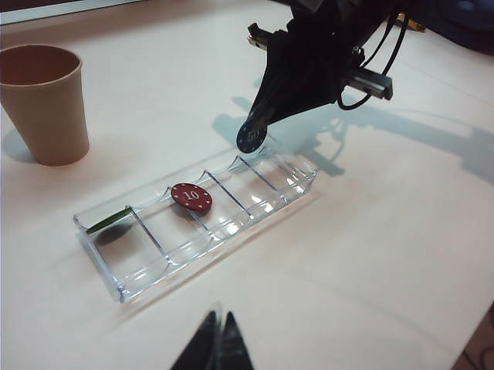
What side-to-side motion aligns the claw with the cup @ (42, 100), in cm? 16.4 cm to the left.
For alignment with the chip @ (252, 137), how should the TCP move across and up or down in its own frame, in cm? 0.5 cm to the right, 4.7 cm down.
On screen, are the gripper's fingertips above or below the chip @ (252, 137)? Below.
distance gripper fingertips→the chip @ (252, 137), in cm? 26.8 cm.
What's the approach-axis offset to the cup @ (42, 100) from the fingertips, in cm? 21.6 cm.
